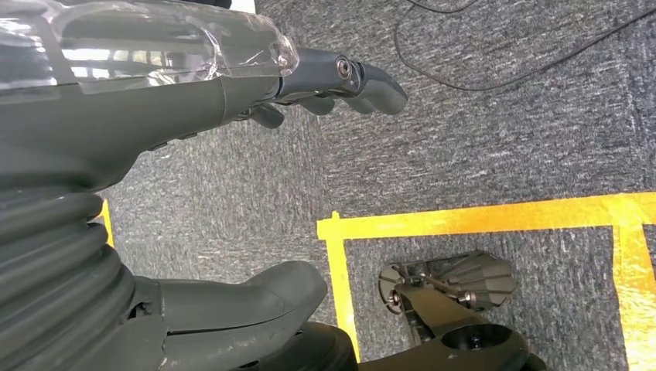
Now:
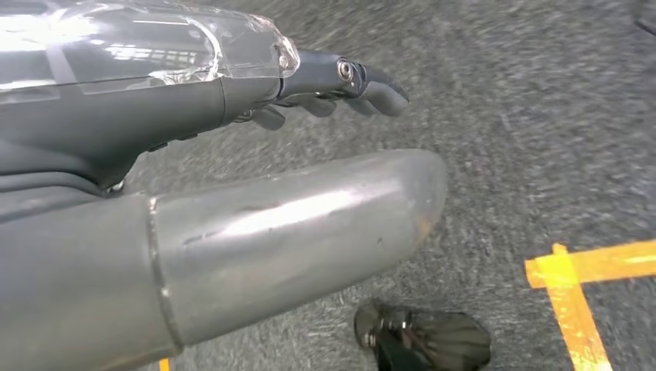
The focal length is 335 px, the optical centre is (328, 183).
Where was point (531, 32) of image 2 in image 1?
out of view
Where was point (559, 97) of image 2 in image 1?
[528, 16]
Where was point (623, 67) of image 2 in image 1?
out of view
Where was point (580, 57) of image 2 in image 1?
out of view
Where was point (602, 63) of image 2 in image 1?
out of view
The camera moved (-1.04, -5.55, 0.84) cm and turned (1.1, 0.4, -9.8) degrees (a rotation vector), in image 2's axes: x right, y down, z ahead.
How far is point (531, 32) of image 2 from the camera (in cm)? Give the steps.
In image 1: out of view, so can't triangulate
Estimated depth ≈ 49.4 cm
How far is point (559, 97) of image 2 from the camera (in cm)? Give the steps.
In image 1: (528, 16)
Lens distortion: small
Corrected for the turn = (528, 16) rotated by (-1.1, -0.4, 9.8) degrees = (548, 60)
Parallax in y = 60 - 97 = -37 px
Pixels from centre = 60 - 183 = -123 px
Depth = (focal length · move down - pixels from centre · move ahead) / parallax = (335 · (-5.55) - (-123) · 0.84) / (-37) = (-1859.25 - (-103.32)) / (-37) = -1755.93 / (-37) = 47.5 cm
